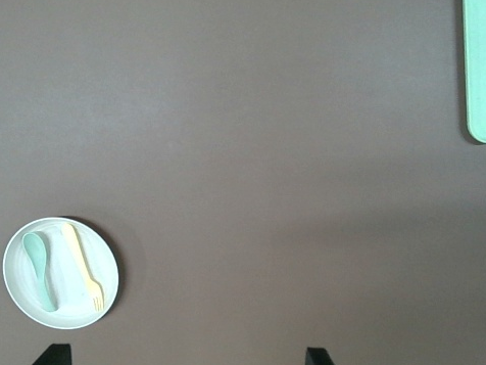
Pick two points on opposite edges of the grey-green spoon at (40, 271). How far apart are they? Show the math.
Physical size ≈ 14.4 cm
Edge pixels: (30, 232), (52, 311)
Size in pixels = sqrt((52 - 30)^2 + (311 - 232)^2) = 82 px
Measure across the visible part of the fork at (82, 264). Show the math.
Physical size ≈ 15.8 cm
Edge pixels: (64, 224), (103, 308)
Size in pixels = sqrt((103 - 64)^2 + (308 - 224)^2) = 93 px
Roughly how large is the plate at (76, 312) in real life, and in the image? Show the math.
Physical size ≈ 19.6 cm
Edge pixels: (3, 272), (117, 272)
Size in pixels = 117 - 3 = 114 px
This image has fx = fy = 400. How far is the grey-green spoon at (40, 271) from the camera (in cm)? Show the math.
Depth = focal length * physical size / size in pixels = 400 * 14.4 / 82 = 70.2 cm
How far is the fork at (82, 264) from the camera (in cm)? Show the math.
Depth = focal length * physical size / size in pixels = 400 * 15.8 / 93 = 68.0 cm
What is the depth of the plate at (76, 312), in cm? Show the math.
Depth = focal length * physical size / size in pixels = 400 * 19.6 / 114 = 68.8 cm
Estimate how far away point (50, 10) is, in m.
0.596
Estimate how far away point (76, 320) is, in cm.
69.7
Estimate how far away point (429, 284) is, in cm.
65.5
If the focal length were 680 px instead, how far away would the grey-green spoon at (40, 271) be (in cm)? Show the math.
Depth = focal length * physical size / size in pixels = 680 * 14.4 / 82 = 119.4 cm
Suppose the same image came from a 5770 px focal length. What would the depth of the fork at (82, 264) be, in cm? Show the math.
Depth = focal length * physical size / size in pixels = 5770 * 15.8 / 93 = 980.3 cm
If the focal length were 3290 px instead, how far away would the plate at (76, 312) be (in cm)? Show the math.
Depth = focal length * physical size / size in pixels = 3290 * 19.6 / 114 = 565.6 cm
